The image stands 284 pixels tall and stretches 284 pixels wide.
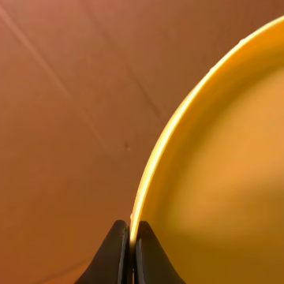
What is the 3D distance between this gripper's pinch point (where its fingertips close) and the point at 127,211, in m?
0.577

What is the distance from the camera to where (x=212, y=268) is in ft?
0.400

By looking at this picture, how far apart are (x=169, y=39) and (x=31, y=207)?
0.531 meters

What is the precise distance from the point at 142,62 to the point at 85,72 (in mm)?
114

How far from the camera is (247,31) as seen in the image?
0.466 meters

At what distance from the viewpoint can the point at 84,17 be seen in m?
0.462

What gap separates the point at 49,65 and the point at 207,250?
1.579ft

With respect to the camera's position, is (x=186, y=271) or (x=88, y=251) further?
(x=88, y=251)

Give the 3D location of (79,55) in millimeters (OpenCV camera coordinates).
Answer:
(-120, -167, 490)

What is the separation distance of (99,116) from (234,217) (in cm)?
45.3

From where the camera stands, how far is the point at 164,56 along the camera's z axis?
0.488m

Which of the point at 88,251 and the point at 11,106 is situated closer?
the point at 11,106

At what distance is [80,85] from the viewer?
1.691 feet

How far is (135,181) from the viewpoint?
61.2 cm

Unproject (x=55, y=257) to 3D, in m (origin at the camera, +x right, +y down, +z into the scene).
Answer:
(-0.254, 0.339, 0.736)

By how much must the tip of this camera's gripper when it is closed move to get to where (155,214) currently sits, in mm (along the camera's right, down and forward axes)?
(10, -5, 10)

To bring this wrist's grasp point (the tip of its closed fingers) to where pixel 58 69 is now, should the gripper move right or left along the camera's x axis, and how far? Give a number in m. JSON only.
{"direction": "left", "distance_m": 0.162}

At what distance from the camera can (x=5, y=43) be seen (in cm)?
48.3

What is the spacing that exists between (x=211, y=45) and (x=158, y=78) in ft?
0.372

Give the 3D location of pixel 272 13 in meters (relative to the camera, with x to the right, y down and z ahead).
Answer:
(0.227, -0.224, 0.453)

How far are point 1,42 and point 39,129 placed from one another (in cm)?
18.8

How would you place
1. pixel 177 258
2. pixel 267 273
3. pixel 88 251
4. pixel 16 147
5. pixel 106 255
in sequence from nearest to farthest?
pixel 106 255, pixel 177 258, pixel 267 273, pixel 16 147, pixel 88 251

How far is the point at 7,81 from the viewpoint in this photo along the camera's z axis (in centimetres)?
51.5

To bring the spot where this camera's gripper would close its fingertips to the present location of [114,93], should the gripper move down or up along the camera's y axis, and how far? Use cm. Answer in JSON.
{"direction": "up", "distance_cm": 13.3}

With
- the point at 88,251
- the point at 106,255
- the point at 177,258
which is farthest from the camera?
the point at 88,251

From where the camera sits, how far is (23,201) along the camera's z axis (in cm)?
64.9

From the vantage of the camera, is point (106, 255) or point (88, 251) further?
point (88, 251)
